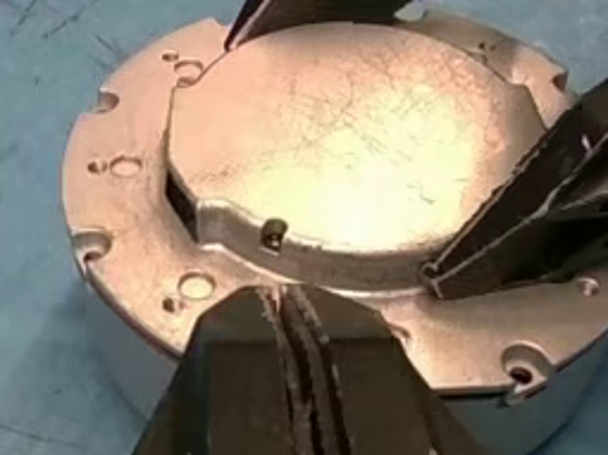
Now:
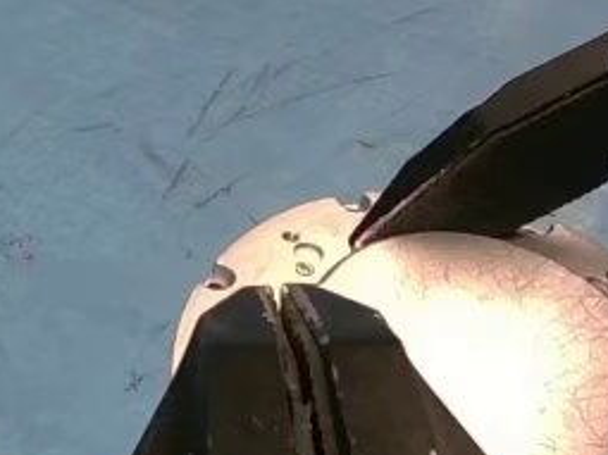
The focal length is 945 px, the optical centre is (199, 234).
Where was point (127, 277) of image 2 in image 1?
out of view
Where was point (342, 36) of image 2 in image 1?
out of view
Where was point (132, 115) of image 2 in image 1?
out of view
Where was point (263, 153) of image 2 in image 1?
out of view
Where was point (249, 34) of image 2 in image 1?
out of view
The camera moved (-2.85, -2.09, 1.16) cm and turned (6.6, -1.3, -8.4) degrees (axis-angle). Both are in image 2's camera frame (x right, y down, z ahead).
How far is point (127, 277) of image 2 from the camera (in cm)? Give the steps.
In image 1: out of view, so can't triangulate
Estimated depth ≈ 21.6 cm
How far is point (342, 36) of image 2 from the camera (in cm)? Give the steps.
In image 1: out of view, so can't triangulate
Estimated depth ≈ 32.2 cm
